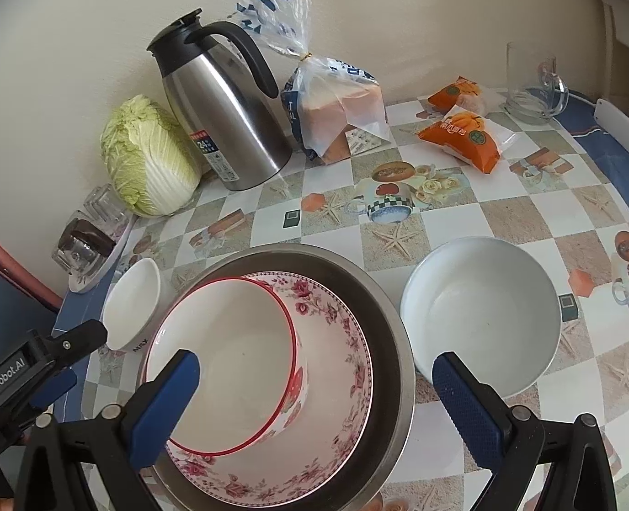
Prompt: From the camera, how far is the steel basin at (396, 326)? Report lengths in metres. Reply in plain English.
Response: Looking through the camera, the steel basin at (396, 326) is about 0.160 m away.

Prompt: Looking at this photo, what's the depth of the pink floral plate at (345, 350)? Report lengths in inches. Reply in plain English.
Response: The distance between the lens and the pink floral plate at (345, 350) is 7.1 in.

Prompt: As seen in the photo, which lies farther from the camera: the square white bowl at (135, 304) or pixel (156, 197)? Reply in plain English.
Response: Between the square white bowl at (135, 304) and pixel (156, 197), the object deeper in the scene is pixel (156, 197).

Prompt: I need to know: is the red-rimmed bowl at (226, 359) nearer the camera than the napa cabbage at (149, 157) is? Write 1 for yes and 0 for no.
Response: 1

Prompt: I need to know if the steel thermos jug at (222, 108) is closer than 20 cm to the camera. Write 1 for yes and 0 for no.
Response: 0

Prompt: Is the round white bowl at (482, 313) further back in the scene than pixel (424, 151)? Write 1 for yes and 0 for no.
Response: 0

